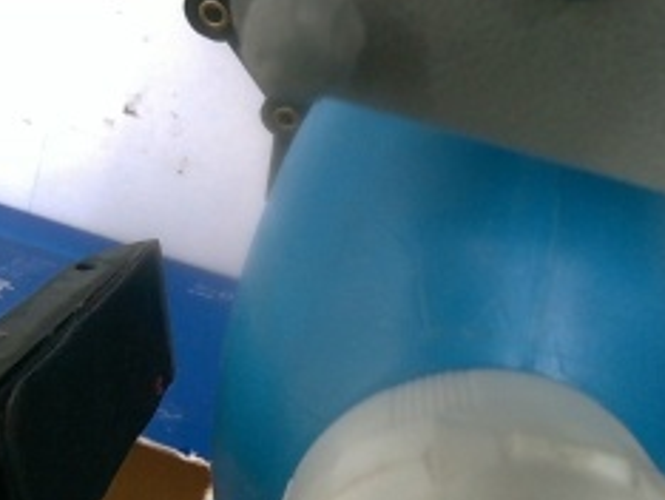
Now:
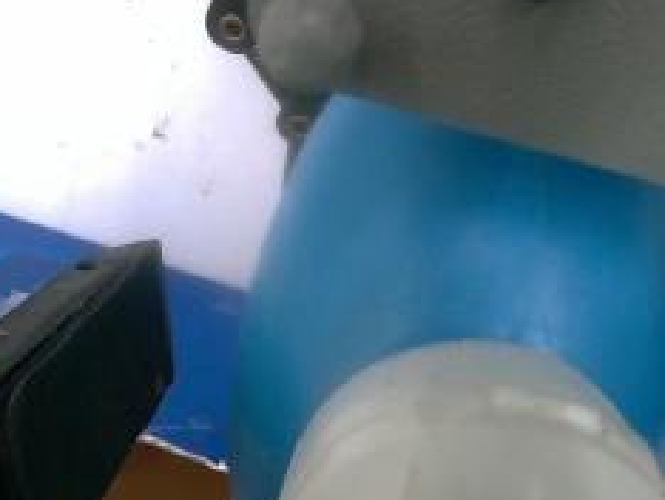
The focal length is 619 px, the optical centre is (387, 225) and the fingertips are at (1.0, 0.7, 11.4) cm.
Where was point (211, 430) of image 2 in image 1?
[182, 419]
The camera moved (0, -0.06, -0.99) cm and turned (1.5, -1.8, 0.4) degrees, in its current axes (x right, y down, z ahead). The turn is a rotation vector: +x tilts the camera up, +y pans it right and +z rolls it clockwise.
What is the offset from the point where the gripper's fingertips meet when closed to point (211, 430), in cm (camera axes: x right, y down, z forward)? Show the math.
In image 1: (182, 419)
Lens distortion: small
Corrected for the turn = (182, 419) rotated by (-1.5, 1.8, -0.4) degrees = (203, 436)
Parallax in x = 203 - 211 = -8 px, too small to triangulate
Depth by eye ≈ 23.7 cm
Right of the camera = (x - centre x) * depth / focal length = (211 - 387) * 23.7 / 619 = -6.7 cm
Down from the camera = (y - centre y) * depth / focal length = (430 - 225) * 23.7 / 619 = 7.8 cm
From the fingertips = (right, down, depth) - fingertips = (-6.7, 7.8, 23.7) - (1.0, 0.7, 11.4) = (-7.7, 7.1, 12.3) cm
Would the fingertips close on that exact spot? no
